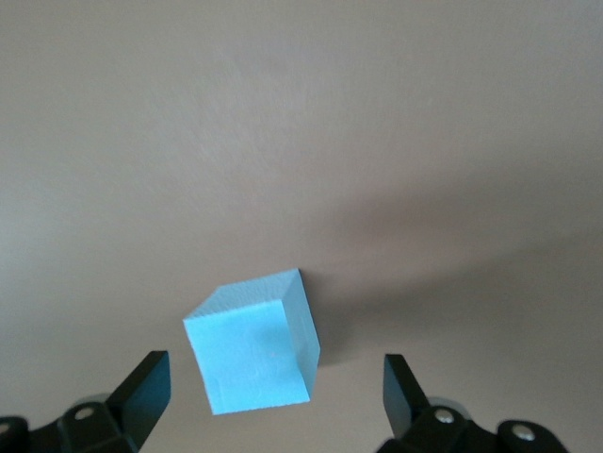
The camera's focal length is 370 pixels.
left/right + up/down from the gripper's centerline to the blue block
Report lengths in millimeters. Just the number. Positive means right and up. (-16, 1)
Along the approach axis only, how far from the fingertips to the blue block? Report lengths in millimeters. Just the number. 29
